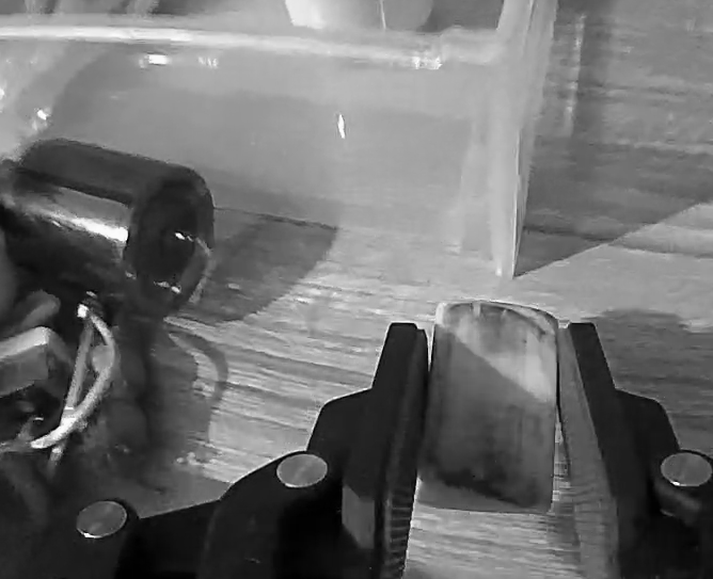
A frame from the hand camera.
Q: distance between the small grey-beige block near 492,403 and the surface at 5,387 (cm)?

12.3 cm.

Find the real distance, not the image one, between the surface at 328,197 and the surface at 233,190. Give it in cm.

3.1 cm.

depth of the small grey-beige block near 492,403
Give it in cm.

11.2 cm.

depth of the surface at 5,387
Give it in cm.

15.3 cm.

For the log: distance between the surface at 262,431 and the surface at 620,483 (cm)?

10.5 cm.

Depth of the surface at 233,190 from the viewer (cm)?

18.6 cm.

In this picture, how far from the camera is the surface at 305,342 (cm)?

17.2 cm.

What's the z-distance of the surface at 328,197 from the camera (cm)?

17.4 cm.

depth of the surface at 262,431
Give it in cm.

16.2 cm.

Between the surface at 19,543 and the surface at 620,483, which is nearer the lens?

The surface at 620,483.

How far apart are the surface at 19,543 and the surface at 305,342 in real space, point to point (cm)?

9.0 cm.

